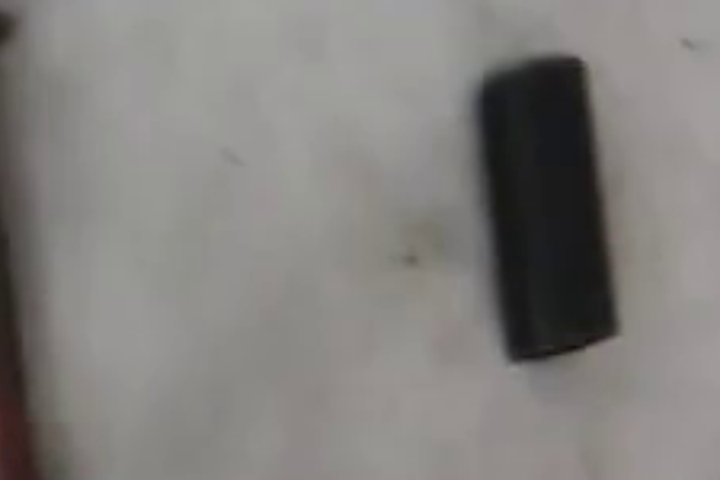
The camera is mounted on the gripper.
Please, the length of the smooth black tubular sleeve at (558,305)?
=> Around 42 mm.
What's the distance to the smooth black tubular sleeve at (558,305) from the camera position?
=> Around 230 mm.
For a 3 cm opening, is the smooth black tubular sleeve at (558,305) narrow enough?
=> Yes.
